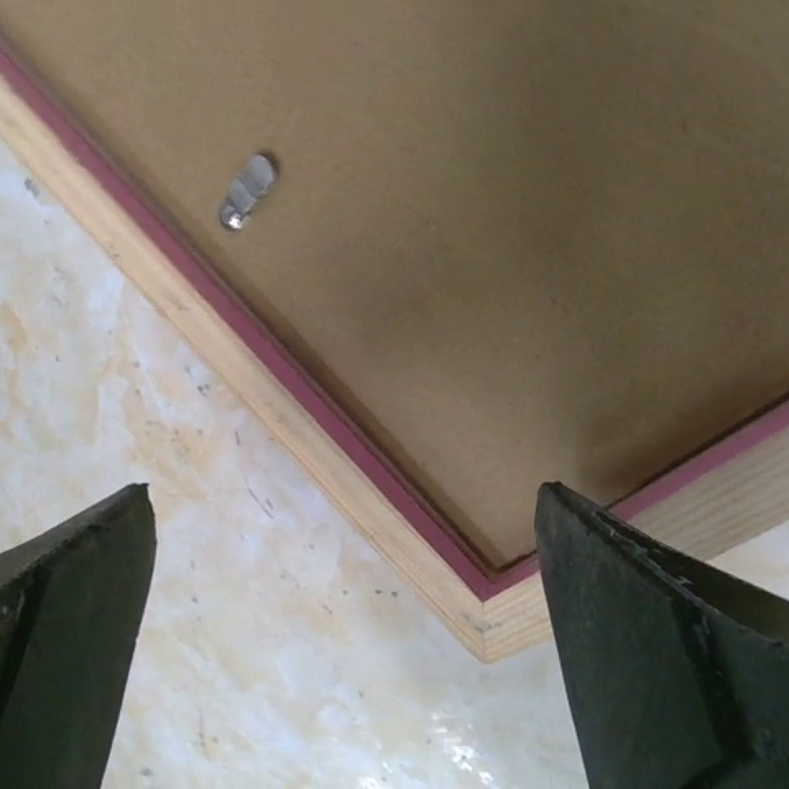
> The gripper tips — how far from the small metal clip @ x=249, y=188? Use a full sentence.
The small metal clip @ x=249, y=188 is located 0.073 metres from the end effector's fingertips.
